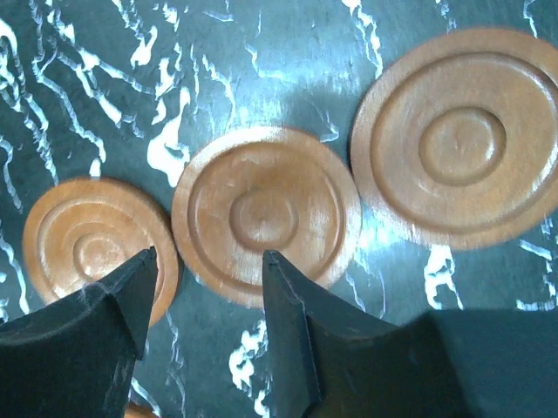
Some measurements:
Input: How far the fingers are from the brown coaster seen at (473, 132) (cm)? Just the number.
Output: 15.1
